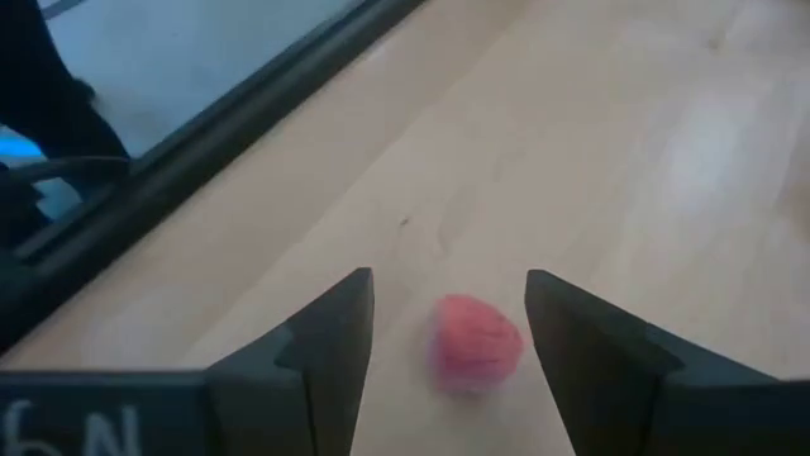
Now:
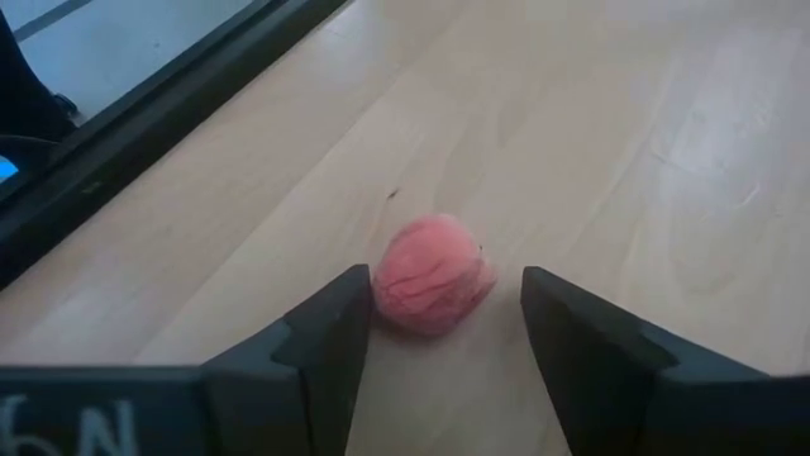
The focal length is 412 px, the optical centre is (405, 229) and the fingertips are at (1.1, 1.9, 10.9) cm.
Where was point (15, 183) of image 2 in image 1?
[100, 195]
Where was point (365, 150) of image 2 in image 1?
[386, 179]
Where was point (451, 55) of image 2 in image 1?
[465, 97]
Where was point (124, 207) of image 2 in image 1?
[186, 218]
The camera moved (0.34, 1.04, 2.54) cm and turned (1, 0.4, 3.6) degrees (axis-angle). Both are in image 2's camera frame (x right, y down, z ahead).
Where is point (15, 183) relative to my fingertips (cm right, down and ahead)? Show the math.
Match in image 1: (100, 195)
Lens distortion: small
With the camera's turn undone = (100, 195) rotated by (-1, -0.4, -3.6) degrees = (94, 221)
Parallax in x = 94 − 15 = 79 px
Pixels from centre = 94 − 405 = -311 px
Depth = (focal length × move right − pixels from centre × move ahead) / parallax = (412 × 0.34 − (-311) × 2.54) / 79 = (140.08 − (-789.94)) / 79 = 930.02 / 79 = 11.8 cm
Right of the camera = (x − centre x) × depth / focal length = (15 − 405) × 11.8 / 412 = -11.2 cm
Down from the camera = (y − centre y) × depth / focal length = (183 − 229) × 11.8 / 412 = -1.3 cm
Offset = (right, down, depth) − fingertips = (-11.2, -1.3, 11.8) − (1.1, 1.9, 10.9) = (-12.3, -3.2, 0.9) cm
Between the fingers? no
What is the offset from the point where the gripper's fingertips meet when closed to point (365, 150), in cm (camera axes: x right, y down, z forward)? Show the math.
Match in image 1: (386, 179)
Lens distortion: small
With the camera's turn undone = (386, 179) rotated by (-1, -0.4, -3.6) degrees = (380, 188)
Parallax in y = 188 − 150 = 38 px
Pixels from centre = 188 − 229 = -41 px
Depth = (focal length × move down − pixels from centre × move ahead) / parallax = (412 × 1.04 − (-41) × 2.54) / 38 = (428.48 − (-104.14)) / 38 = 532.62 / 38 = 14.0 cm
Right of the camera = (x − centre x) × depth / focal length = (365 − 405) × 14.0 / 412 = -1.4 cm
Down from the camera = (y − centre y) × depth / focal length = (150 − 229) × 14.0 / 412 = -2.7 cm
Offset = (right, down, depth) − fingertips = (-1.4, -2.7, 14.0) − (1.1, 1.9, 10.9) = (-2.5, -4.6, 3.1) cm
Between the fingers? no
